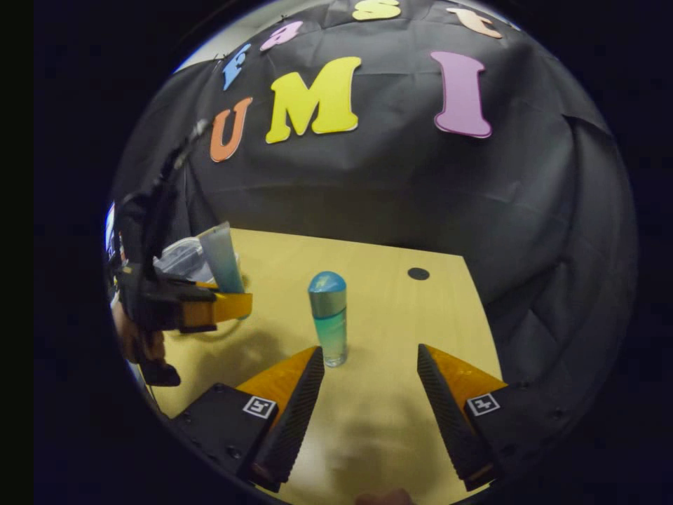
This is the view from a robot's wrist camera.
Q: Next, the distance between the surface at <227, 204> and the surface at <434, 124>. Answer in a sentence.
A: The segment joining the surface at <227, 204> and the surface at <434, 124> has a length of 772 mm.
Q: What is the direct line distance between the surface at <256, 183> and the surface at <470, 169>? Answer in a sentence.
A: The segment joining the surface at <256, 183> and the surface at <470, 169> has a length of 689 mm.
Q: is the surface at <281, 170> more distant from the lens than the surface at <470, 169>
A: yes
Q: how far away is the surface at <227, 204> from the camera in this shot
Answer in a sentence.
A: The image puts the surface at <227, 204> at a depth of 813 mm.
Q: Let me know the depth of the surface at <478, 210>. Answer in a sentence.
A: From where the picture was taken, the surface at <478, 210> is about 573 mm away.
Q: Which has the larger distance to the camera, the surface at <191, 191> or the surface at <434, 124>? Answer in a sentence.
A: Between the surface at <434, 124> and the surface at <191, 191>, the one that lies farther from the camera is the surface at <191, 191>.
